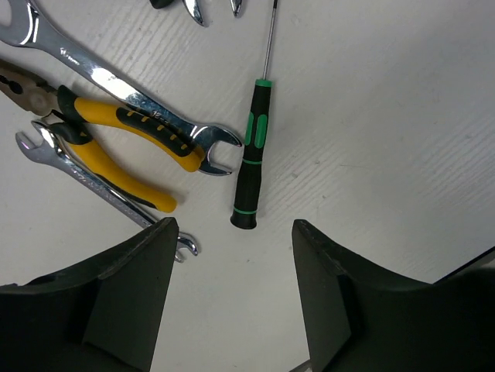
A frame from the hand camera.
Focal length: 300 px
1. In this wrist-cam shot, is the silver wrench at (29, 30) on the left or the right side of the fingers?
Left
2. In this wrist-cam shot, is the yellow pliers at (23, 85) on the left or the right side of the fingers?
Left
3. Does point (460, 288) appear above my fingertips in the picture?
No
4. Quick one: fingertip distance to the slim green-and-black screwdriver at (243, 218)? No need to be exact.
6 cm
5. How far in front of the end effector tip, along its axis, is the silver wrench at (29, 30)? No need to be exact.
10 cm
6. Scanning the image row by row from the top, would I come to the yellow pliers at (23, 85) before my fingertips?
Yes
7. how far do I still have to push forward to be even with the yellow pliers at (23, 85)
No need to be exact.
8 cm
